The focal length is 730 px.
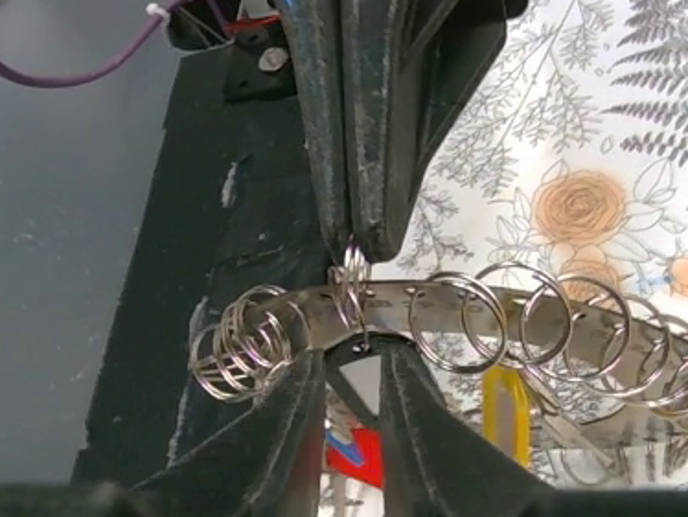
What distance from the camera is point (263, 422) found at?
0.101 m

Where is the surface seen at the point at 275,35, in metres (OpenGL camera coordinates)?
(-0.043, 0.139, -0.456)

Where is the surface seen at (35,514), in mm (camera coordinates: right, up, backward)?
(-14, -12, -33)

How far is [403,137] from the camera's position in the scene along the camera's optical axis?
14.3 cm

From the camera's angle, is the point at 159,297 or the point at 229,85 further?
the point at 229,85

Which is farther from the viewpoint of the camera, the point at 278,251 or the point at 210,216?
the point at 210,216

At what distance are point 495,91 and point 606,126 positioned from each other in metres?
0.062

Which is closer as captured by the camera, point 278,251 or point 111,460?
point 111,460

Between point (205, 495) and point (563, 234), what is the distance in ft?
0.876

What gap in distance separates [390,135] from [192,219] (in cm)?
28.6

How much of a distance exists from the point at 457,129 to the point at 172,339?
179 mm

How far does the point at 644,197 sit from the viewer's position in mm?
310

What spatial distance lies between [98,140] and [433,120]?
0.367 metres

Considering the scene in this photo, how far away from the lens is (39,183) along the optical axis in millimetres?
479

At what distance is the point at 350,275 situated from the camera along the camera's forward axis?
5.69 inches

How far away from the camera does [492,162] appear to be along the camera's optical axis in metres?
0.349

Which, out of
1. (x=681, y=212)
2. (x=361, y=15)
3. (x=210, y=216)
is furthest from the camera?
(x=210, y=216)

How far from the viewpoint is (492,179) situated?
0.344m

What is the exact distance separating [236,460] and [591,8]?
0.360 m

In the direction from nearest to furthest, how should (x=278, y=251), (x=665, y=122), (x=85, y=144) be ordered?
(x=665, y=122) → (x=278, y=251) → (x=85, y=144)

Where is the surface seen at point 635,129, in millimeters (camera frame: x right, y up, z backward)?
(134, 59, -329)

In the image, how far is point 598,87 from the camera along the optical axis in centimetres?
34.9

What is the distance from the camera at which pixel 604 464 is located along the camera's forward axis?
0.246 meters
